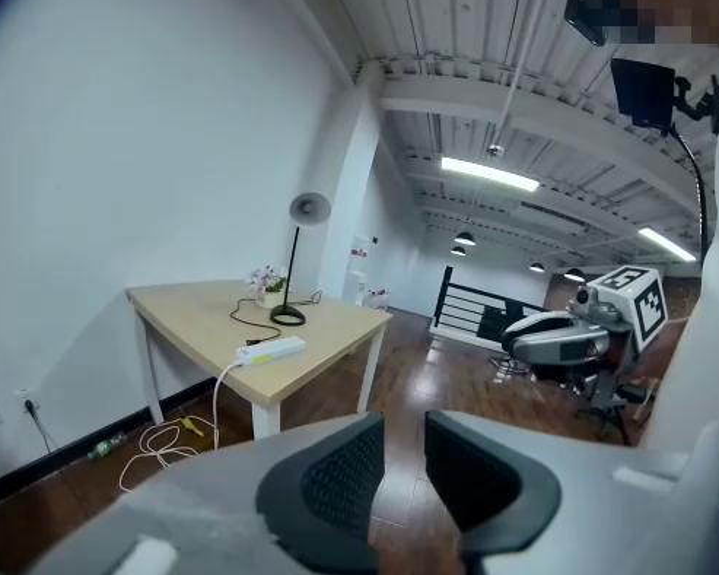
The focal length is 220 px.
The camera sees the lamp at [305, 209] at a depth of 77.4 centimetres.
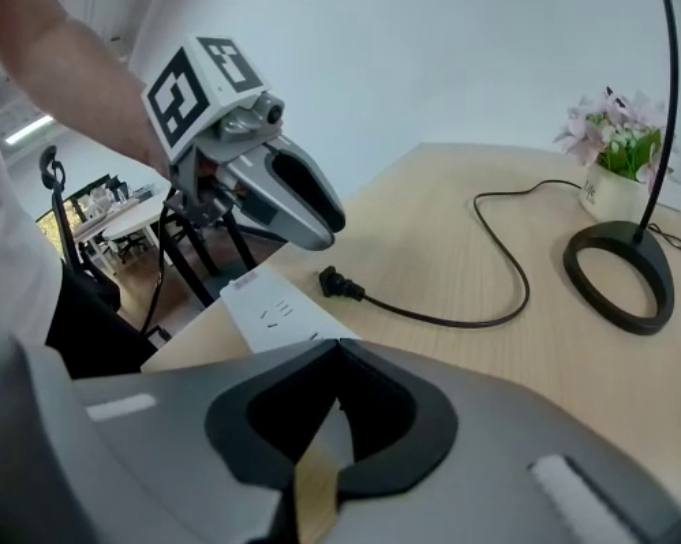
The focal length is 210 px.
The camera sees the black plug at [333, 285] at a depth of 19.1 centimetres.
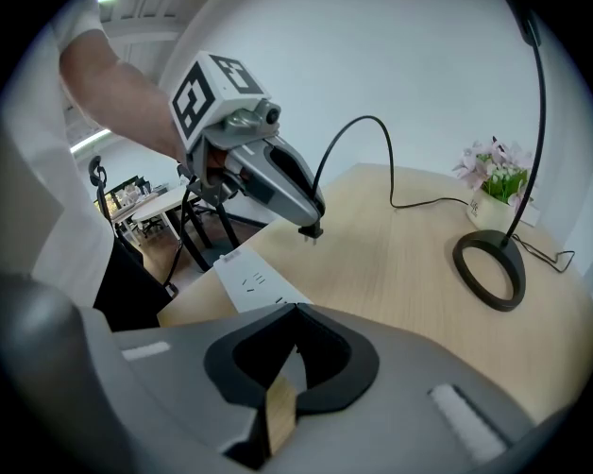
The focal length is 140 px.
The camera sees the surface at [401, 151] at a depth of 54.9 centimetres.
